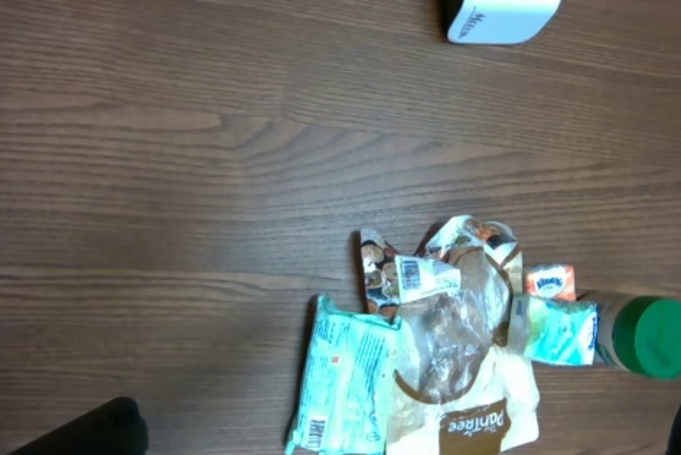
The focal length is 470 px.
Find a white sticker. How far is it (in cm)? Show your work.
Position in the image: (429, 276)
Opposite edges: (399, 279), (459, 272)
Size in the image = sqrt((459 - 399)**2 + (279 - 272)**2) = 60 px
Real size ~ 4.8 cm
Distance from the camera = focal length * real size / size in the image = 470 * 4.8 / 60 = 37.6 cm
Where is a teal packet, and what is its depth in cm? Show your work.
Position in the image: (339, 426)
Opposite edges: (304, 375), (391, 389)
Size in the image = sqrt((391 - 304)**2 + (389 - 375)**2) = 88 px
Real size ~ 6.8 cm
Distance from the camera = focal length * real size / size in the image = 470 * 6.8 / 88 = 36.3 cm
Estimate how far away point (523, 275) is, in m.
0.409
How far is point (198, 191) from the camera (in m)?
0.357
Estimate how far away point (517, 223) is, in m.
0.434
